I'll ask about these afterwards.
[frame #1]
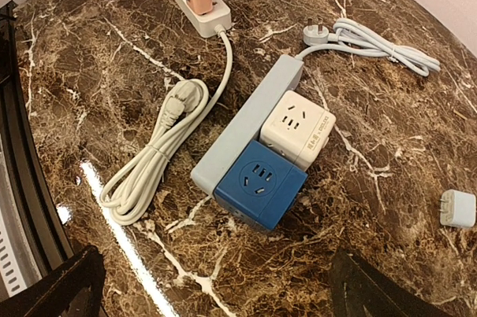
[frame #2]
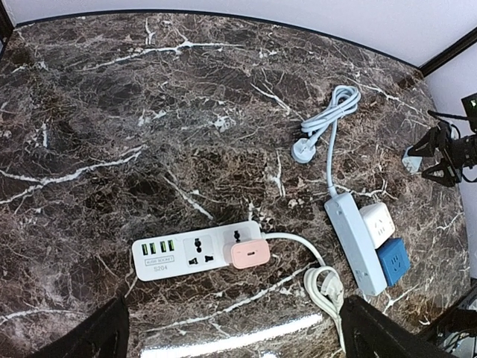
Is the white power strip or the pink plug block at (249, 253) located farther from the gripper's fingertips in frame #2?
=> The white power strip
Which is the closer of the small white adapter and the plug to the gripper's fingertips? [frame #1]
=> The plug
